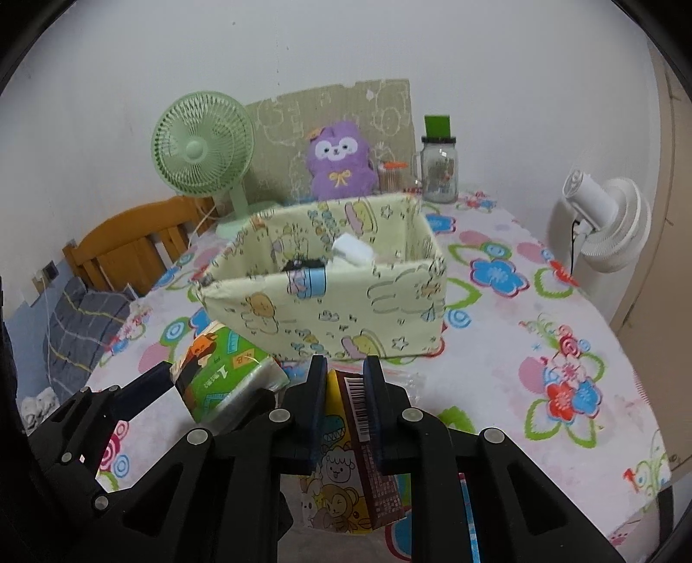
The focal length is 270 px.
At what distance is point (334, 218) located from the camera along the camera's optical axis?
0.985 ft

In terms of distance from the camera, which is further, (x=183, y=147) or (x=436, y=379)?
(x=183, y=147)

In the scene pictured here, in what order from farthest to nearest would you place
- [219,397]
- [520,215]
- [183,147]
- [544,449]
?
[520,215]
[183,147]
[544,449]
[219,397]

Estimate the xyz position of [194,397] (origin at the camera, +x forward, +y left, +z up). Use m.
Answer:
(0.113, 0.076, -0.051)

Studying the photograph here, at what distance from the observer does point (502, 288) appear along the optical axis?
0.278m

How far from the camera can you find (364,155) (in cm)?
50.5

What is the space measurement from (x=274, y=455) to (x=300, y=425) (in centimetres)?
1.4

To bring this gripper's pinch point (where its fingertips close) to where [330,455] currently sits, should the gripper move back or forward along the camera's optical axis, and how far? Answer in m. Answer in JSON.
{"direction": "back", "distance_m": 0.036}

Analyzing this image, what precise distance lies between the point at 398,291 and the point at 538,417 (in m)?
0.157

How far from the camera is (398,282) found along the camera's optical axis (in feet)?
0.571

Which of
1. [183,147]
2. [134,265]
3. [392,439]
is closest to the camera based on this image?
[392,439]

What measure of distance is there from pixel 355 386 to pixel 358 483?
42mm

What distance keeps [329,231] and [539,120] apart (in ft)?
2.223

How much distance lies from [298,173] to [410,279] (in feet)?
1.825

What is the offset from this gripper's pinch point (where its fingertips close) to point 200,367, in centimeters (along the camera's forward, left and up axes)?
(0.1, 8.1, -0.3)

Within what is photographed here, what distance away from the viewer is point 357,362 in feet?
0.758

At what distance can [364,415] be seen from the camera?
0.101m

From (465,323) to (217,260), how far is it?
24.7 centimetres

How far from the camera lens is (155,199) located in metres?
0.640

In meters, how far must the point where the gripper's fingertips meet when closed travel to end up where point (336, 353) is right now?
0.097

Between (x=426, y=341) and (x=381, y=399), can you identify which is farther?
(x=426, y=341)

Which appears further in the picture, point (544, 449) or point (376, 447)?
point (544, 449)

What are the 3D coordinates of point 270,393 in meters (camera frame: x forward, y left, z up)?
(0.122, 0.036, -0.048)

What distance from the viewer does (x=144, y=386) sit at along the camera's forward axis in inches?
4.70

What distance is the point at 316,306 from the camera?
0.626 ft

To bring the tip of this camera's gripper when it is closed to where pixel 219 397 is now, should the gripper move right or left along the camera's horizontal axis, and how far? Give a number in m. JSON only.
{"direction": "left", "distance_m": 0.060}

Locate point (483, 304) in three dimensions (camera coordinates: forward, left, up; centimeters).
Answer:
(26.4, -15.3, -0.8)
